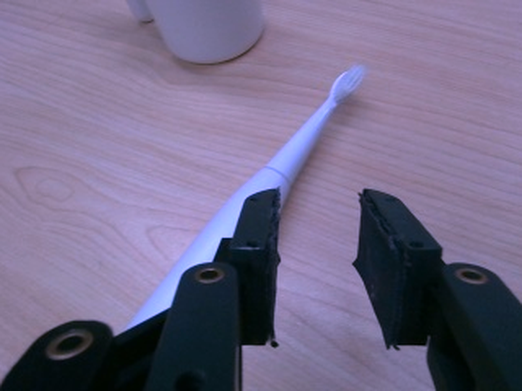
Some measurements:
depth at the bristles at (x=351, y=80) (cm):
19.3
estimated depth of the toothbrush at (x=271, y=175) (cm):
16.5
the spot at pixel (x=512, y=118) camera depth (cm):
17.9
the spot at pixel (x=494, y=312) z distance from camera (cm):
5.6
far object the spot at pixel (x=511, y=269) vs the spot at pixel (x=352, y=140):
spot at pixel (x=352, y=140)
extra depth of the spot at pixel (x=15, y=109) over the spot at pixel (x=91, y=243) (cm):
6.8
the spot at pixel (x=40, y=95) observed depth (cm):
25.4
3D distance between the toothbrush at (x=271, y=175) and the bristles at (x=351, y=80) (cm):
7.6
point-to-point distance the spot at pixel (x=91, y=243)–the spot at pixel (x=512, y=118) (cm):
22.8
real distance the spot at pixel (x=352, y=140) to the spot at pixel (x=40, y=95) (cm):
21.5
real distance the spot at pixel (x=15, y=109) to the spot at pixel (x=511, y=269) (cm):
30.3
